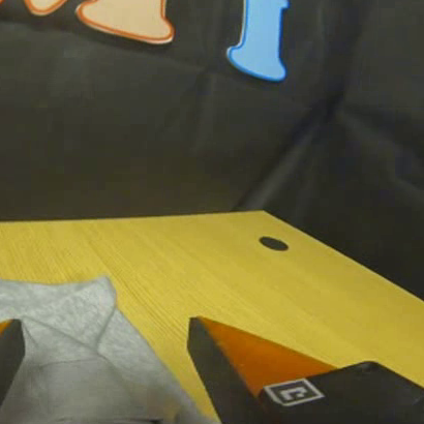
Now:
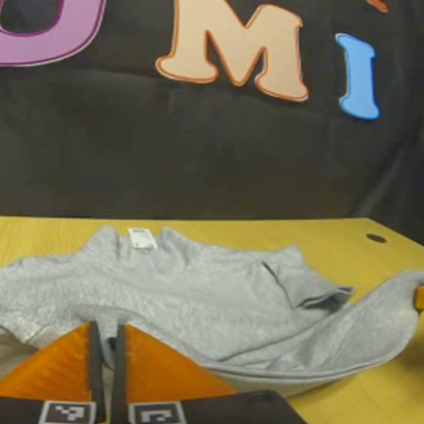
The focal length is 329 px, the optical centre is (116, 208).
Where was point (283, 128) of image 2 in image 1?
[125, 78]
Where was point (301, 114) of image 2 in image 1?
[162, 63]
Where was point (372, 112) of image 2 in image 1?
[276, 71]
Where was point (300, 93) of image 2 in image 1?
[159, 33]
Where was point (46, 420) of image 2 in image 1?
on the gripper
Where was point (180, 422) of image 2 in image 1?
on the gripper
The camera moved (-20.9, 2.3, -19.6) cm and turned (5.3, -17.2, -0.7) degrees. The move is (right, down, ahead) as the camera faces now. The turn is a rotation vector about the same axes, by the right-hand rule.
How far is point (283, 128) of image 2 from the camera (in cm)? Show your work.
In image 1: (125, 78)
Lens distortion: too large to triangulate
Depth by eye ≈ 60.4 cm
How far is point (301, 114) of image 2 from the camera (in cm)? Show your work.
In image 1: (162, 63)
Lens distortion: too large to triangulate
Depth by eye ≈ 59.3 cm
